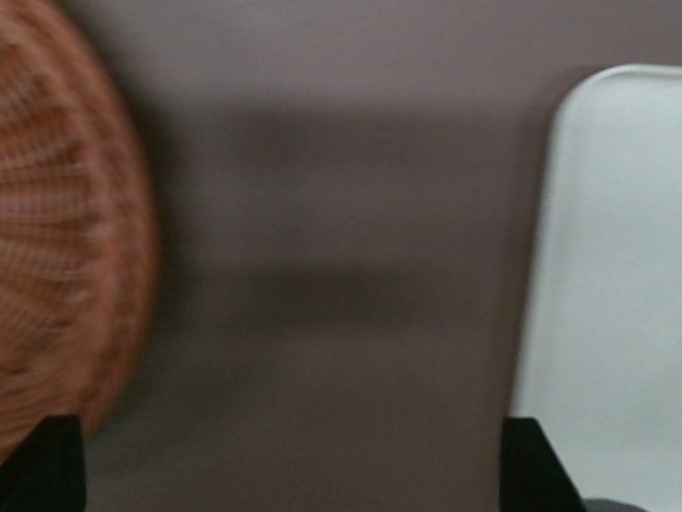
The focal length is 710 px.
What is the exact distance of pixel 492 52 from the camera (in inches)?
13.05

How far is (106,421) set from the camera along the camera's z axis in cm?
38.8

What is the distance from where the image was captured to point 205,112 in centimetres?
33.4

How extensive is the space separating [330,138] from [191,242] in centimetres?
8.7

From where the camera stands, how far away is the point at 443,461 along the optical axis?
406 mm

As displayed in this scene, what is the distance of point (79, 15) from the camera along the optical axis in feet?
1.04

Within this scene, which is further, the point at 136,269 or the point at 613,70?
the point at 613,70

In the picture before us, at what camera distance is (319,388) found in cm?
38.7

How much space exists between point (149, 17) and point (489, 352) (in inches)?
9.50

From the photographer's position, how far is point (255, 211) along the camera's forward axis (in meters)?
0.35

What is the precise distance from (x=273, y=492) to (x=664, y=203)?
26.2 centimetres

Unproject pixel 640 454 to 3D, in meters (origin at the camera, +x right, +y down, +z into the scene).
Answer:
(0.170, 0.112, 0.407)

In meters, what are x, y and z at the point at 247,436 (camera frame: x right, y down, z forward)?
(-0.051, 0.097, 0.395)

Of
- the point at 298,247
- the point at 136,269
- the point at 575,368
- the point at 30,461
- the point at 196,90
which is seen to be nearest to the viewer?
the point at 30,461

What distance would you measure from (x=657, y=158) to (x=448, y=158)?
105 mm

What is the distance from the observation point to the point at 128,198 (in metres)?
0.29

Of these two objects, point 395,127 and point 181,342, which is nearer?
point 395,127
